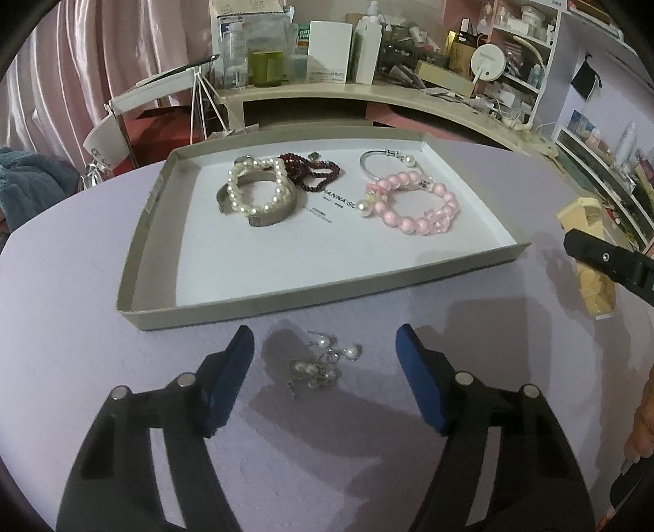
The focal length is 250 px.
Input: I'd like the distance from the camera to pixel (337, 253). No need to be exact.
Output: Estimated at 7 inches.
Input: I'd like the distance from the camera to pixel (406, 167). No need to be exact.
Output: Estimated at 10 inches.
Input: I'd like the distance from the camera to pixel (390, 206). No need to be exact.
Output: Estimated at 8 inches.
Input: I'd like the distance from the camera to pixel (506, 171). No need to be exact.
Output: Estimated at 12 inches.
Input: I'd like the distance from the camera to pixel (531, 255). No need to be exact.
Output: Estimated at 7 inches.
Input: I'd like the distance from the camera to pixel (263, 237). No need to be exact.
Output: Estimated at 7 inches.
